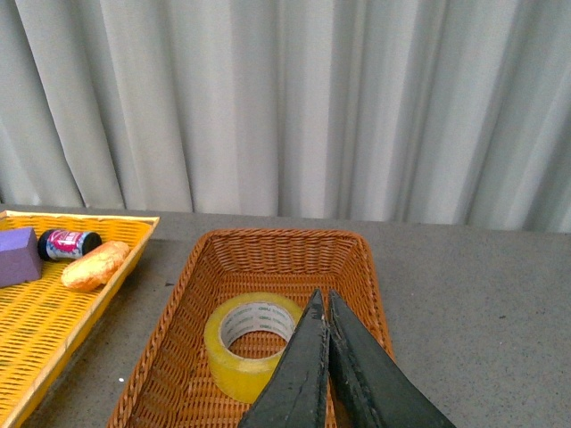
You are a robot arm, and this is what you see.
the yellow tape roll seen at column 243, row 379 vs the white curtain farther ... the white curtain
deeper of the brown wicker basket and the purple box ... the purple box
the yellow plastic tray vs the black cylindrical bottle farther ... the black cylindrical bottle
